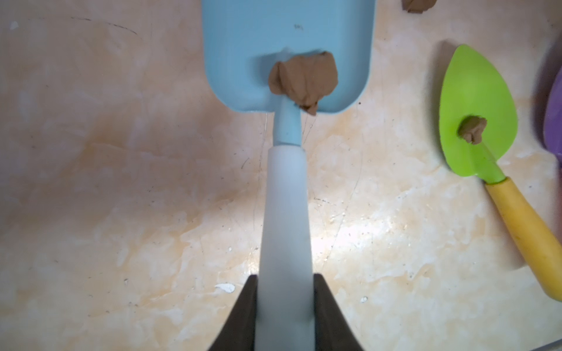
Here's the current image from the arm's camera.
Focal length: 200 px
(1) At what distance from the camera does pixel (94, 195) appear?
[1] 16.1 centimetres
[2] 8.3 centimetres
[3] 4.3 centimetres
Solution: [1] 16.1 centimetres
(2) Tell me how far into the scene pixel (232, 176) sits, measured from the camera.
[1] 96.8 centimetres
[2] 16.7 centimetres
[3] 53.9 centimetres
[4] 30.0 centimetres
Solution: [2] 16.7 centimetres
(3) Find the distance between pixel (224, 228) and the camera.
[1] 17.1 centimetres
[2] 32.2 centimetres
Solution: [1] 17.1 centimetres
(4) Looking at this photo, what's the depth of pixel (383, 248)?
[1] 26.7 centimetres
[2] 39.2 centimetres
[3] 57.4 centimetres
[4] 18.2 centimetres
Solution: [4] 18.2 centimetres
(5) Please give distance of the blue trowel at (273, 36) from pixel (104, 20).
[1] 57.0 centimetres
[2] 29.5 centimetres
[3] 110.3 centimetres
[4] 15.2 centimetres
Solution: [4] 15.2 centimetres
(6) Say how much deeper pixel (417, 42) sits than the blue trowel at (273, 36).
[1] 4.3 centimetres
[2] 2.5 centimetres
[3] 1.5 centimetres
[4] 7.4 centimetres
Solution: [4] 7.4 centimetres
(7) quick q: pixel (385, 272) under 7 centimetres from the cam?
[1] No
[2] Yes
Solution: [1] No
